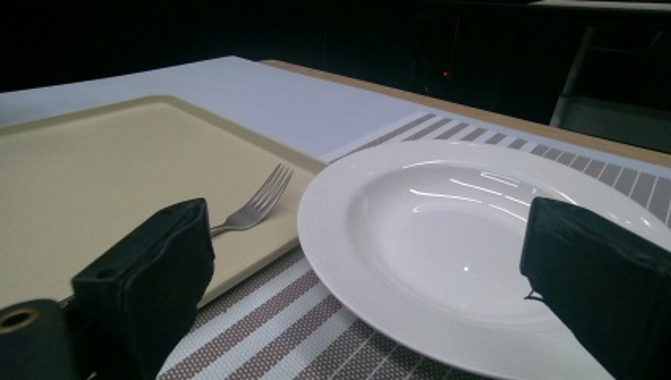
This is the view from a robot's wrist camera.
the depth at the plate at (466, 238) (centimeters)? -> 23.1 cm
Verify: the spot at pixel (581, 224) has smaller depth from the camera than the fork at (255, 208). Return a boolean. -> true
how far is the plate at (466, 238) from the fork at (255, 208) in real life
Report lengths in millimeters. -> 154 mm
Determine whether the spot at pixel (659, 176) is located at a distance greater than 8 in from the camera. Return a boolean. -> true
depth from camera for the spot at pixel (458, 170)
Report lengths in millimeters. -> 273 mm
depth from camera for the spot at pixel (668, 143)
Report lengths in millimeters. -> 1214 mm
